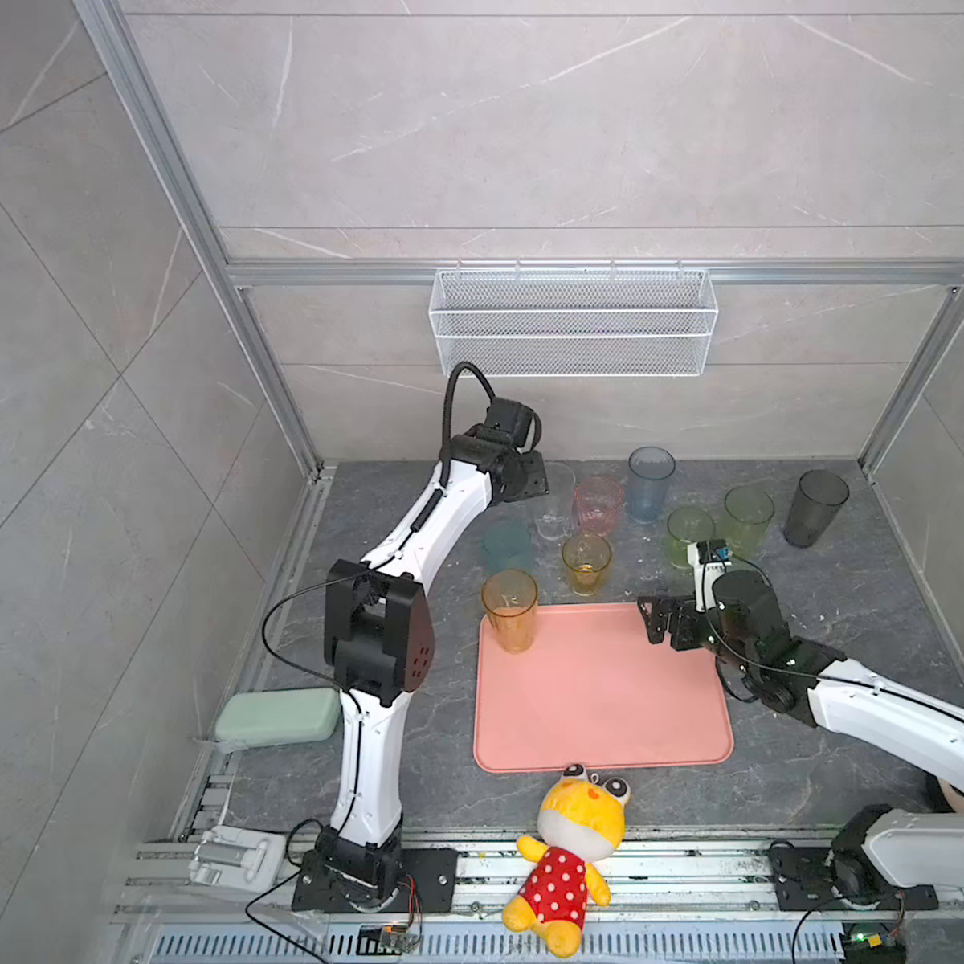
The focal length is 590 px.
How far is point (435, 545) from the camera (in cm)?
60.8
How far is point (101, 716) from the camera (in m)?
0.72
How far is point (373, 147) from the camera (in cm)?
81.4
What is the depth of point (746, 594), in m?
0.65
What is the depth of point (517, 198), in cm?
86.4
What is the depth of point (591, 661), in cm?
96.4
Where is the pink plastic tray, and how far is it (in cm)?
(589, 680), 92.7 cm
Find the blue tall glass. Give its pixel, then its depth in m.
(650, 473), 1.034 m
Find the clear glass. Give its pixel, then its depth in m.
(551, 528), 1.094 m
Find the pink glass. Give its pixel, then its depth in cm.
(598, 500), 110.9 cm
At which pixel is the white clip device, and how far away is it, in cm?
(238, 858), 75.0 cm
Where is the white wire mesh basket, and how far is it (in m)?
(516, 332), 0.958 m
